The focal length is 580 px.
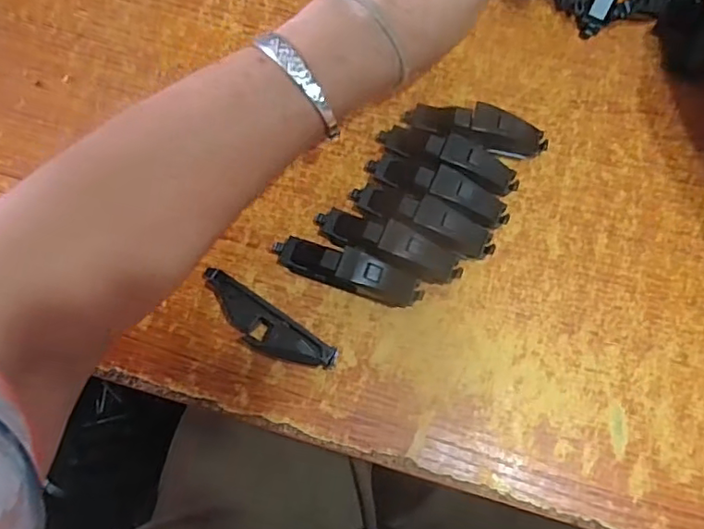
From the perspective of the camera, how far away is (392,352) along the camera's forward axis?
0.31m

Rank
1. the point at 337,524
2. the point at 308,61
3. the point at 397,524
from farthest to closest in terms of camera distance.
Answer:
the point at 397,524, the point at 337,524, the point at 308,61

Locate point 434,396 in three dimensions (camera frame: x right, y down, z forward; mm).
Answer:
(43, 69, 304)

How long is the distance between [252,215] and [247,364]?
8.4 cm

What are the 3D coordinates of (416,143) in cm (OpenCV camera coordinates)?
(3.6, -6.8, 32.9)

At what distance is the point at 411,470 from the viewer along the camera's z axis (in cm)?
29.6

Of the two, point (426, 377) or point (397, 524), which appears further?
point (397, 524)

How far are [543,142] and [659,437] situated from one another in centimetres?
17.1

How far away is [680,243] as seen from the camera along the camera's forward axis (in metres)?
0.33

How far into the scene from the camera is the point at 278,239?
32.6cm

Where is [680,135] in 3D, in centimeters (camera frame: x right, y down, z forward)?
(19.8, -7.8, 34.9)

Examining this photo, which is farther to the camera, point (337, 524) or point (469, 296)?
point (337, 524)

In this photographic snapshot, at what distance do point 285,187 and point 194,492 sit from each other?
0.24 metres

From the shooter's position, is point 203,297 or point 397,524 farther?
point 397,524

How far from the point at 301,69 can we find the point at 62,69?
0.17m

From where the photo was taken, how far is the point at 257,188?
10.80 inches

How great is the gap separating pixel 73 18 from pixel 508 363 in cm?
33.5

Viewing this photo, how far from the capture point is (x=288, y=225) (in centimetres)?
32.8

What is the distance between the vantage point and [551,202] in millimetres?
336

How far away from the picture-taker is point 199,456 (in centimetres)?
43.4

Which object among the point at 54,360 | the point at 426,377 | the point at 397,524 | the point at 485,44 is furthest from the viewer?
the point at 397,524

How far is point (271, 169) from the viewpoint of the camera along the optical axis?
10.84 inches

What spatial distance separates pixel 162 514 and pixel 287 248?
24.8cm
